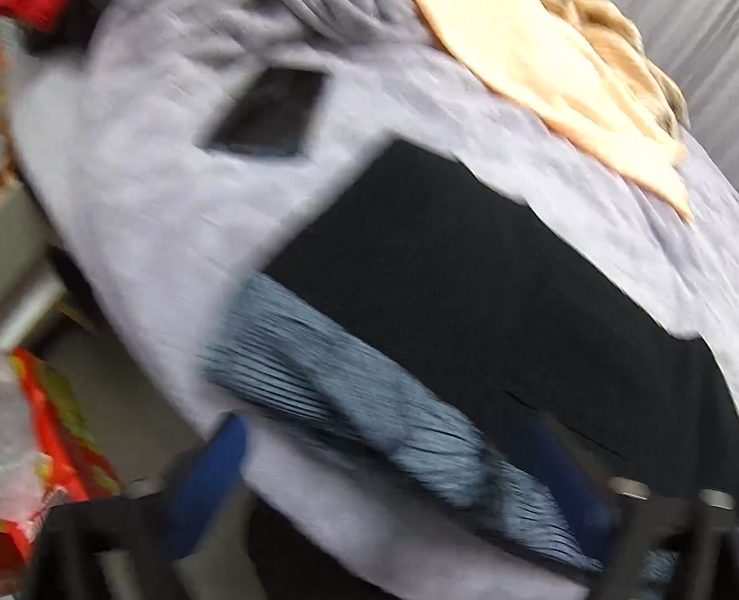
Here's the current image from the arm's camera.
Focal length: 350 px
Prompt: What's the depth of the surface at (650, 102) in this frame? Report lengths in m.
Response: That's 0.548 meters.

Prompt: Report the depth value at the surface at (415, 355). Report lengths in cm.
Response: It's roughly 14.4 centimeters from the lens.

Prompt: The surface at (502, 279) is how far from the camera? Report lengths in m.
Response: 0.173 meters or so.

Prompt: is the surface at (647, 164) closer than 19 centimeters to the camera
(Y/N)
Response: N

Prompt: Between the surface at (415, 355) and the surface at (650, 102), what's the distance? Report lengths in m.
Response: It's about 0.933 meters.

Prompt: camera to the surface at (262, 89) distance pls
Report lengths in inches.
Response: 9.7 inches from the camera.

